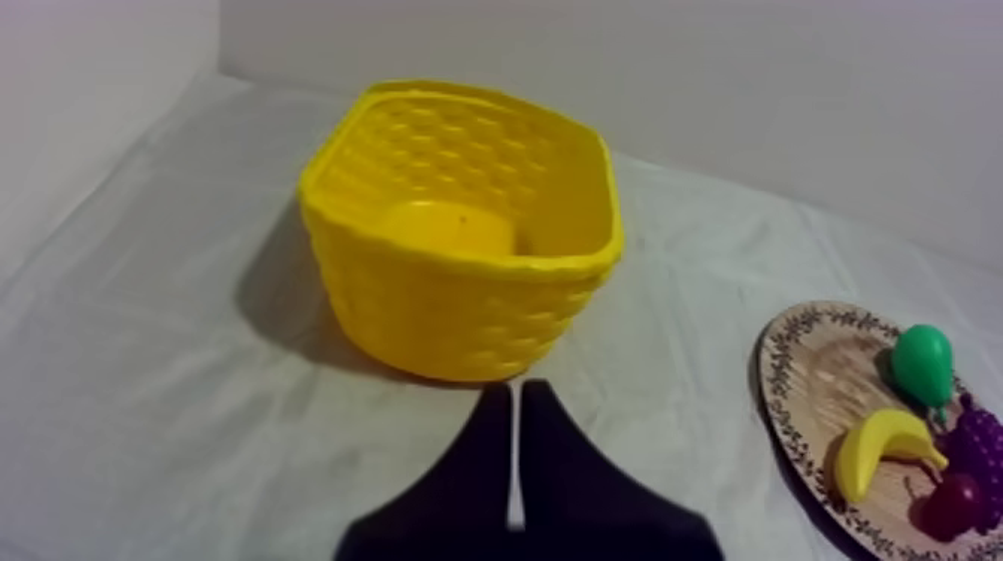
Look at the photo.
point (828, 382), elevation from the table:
0.0 cm
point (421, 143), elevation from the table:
6.0 cm
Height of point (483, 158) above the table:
5.3 cm
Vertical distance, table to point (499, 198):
2.1 cm
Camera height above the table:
28.1 cm
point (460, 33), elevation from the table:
10.4 cm
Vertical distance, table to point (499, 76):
6.2 cm
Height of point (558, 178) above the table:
6.1 cm
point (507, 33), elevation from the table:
11.5 cm
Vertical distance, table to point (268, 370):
0.0 cm
